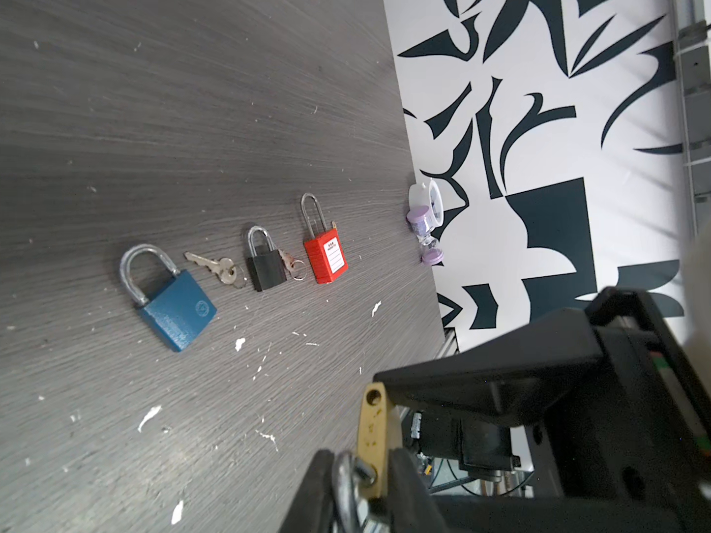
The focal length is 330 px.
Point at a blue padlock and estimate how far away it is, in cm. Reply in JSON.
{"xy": [178, 312], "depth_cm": 20.6}
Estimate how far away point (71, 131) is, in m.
0.18
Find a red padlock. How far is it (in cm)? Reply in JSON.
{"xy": [325, 251], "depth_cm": 34.0}
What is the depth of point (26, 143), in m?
0.16
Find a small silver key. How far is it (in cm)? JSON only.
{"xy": [221, 267], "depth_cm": 25.1}
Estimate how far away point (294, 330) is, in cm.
31.5
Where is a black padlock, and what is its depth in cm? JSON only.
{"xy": [266, 265], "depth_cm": 28.0}
